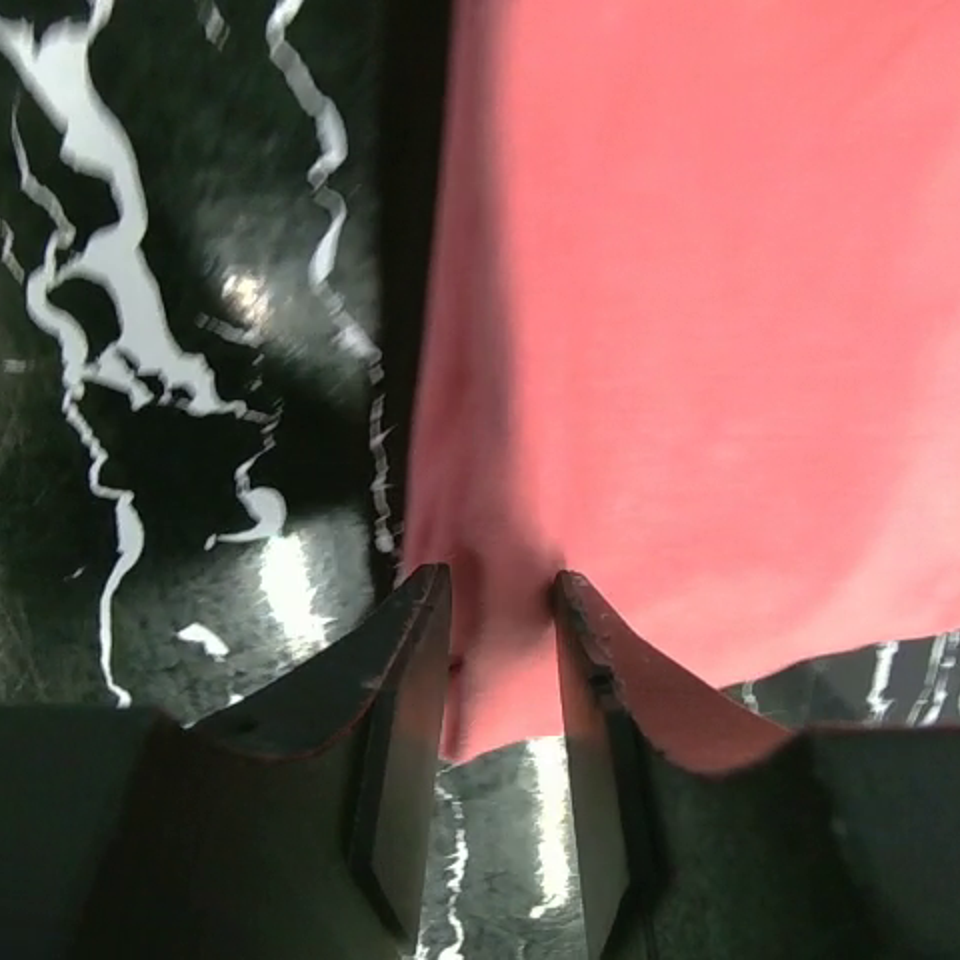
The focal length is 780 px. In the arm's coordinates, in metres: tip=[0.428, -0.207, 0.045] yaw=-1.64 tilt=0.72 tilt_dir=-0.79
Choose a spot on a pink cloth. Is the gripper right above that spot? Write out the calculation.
Pink cloth: at (785, 269)
Going straight down, the gripper lands at: (467, 561)
Error right in the picture: about 0.076 m
Error up in the picture: about 0.057 m
Picture right, in the arm's axes = (cos(yaw), sin(yaw)) = (cos(-1.64), sin(-1.64)) = (-0.069, -0.998)
Picture up, in the arm's axes = (-sin(yaw), cos(yaw)) = (0.998, -0.069)
Move = error right * picture right + error up * picture up = 0.076 * (-0.069, -0.998) + 0.057 * (0.998, -0.069) = (0.052, -0.080) m
Target = tip + move = (0.428, -0.207) + (0.052, -0.080) = (0.480, -0.287) m
Distance to move = sqrt(0.052^2 + (-0.080)^2) = 0.095 m
Lined up (within 0.02 m)? 0.095 >= 0.02, so no
